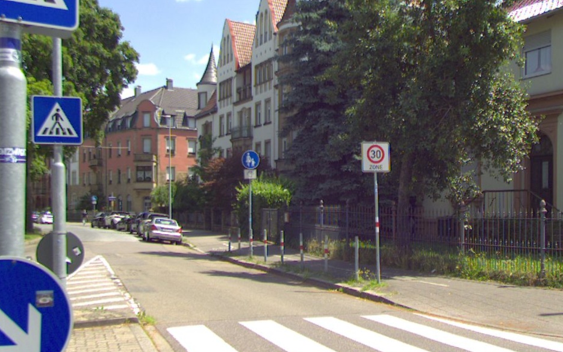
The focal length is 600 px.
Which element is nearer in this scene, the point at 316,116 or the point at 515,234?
the point at 515,234

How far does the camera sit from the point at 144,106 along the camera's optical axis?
76042 mm

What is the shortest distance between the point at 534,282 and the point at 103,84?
35885mm

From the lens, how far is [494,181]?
20.3 m

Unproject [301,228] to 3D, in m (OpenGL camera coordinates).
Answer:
(0.79, -1.89, -22.42)

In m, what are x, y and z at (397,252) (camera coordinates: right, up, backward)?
(3.04, -1.92, -15.47)

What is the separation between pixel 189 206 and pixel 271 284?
40.0 m

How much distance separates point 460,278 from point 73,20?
11.1m

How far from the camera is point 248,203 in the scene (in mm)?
30510

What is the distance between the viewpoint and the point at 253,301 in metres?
10.1

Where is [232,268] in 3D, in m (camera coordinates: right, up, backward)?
(-1.40, -2.58, -17.31)

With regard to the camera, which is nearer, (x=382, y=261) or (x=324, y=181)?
(x=382, y=261)

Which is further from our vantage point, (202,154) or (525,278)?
(202,154)

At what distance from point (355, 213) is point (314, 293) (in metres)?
11.1

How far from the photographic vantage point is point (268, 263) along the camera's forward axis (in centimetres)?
1748

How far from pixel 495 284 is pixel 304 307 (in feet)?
14.0

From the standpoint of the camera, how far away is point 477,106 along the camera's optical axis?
1414 cm

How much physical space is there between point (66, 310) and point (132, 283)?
173 inches

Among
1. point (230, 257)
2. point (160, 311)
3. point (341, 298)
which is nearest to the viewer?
point (160, 311)

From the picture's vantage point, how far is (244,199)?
32.6 metres

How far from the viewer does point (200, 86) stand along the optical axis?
63.5m

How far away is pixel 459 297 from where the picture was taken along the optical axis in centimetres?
1041

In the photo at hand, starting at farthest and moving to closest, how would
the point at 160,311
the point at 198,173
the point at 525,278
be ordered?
the point at 198,173
the point at 525,278
the point at 160,311
